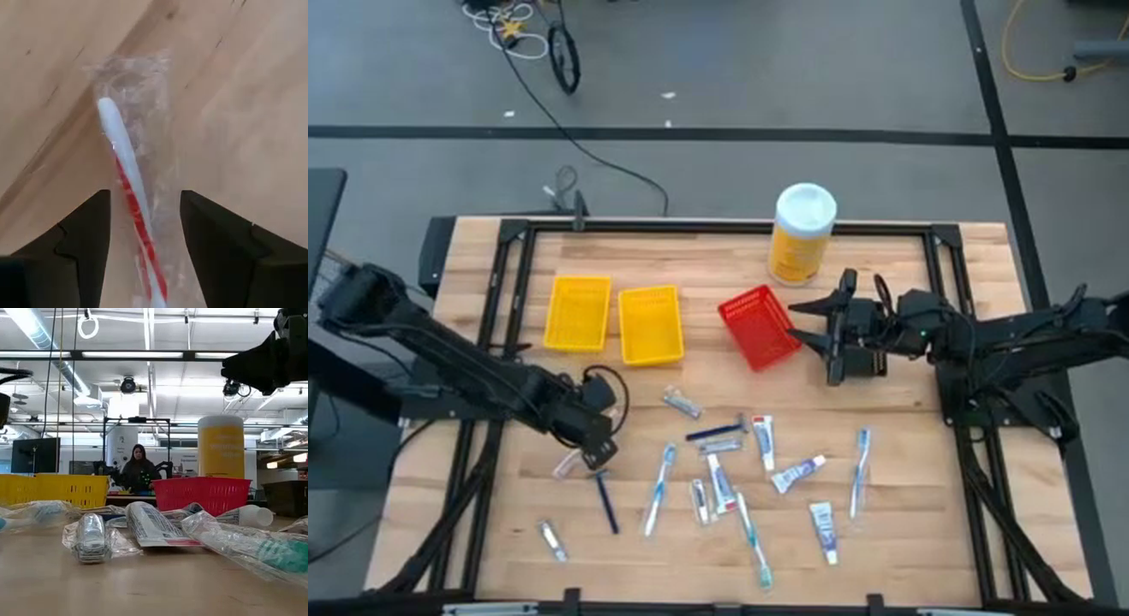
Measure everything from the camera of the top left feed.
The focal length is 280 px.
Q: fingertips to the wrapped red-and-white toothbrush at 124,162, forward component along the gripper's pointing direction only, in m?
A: Only counting the approach direction, the wrapped red-and-white toothbrush at 124,162 is forward of the fingertip plane by 0.010 m.
